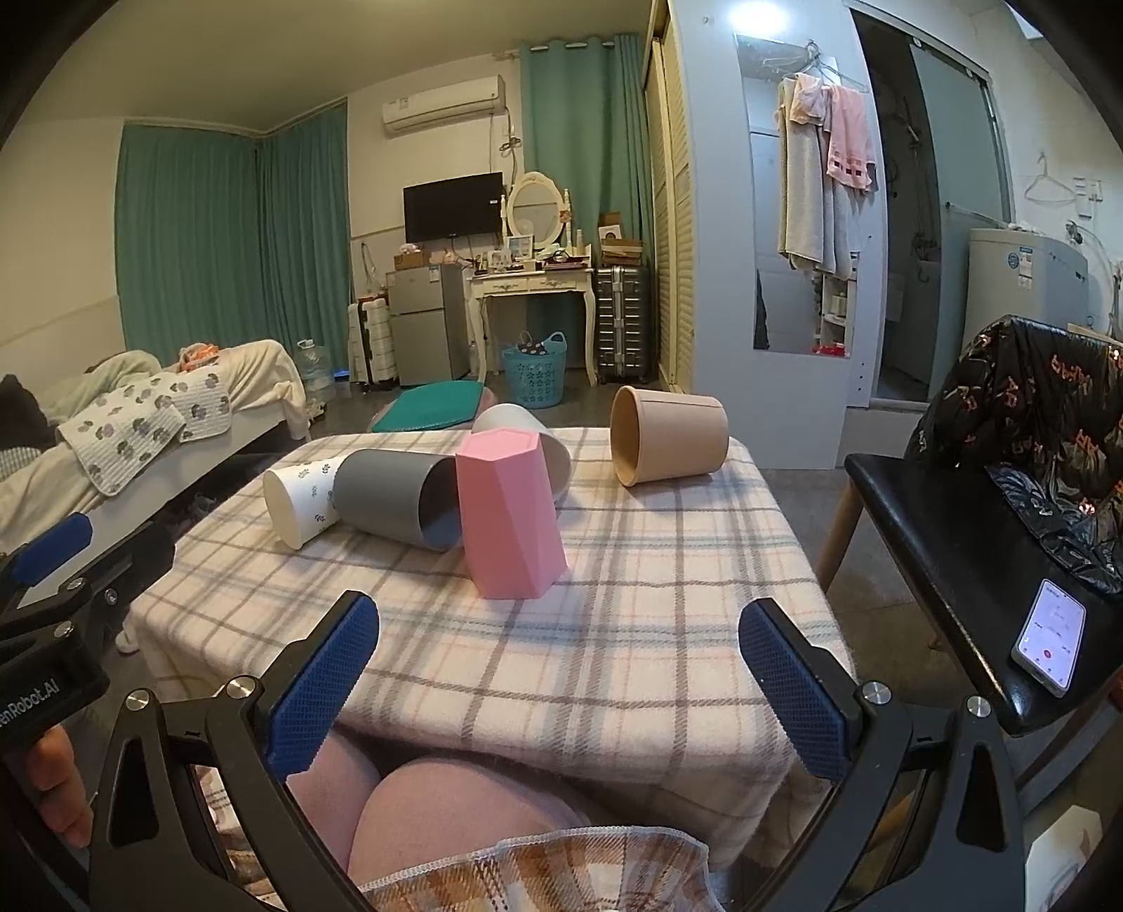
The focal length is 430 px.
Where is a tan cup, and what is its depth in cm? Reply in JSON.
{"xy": [667, 436], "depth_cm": 34.3}
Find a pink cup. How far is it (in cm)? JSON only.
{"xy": [509, 516], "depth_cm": 24.0}
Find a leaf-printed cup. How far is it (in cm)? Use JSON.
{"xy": [302, 499], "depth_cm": 29.8}
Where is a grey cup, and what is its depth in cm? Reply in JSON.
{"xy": [397, 502], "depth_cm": 28.2}
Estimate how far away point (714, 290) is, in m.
1.219
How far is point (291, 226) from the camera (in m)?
2.682
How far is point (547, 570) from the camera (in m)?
0.266
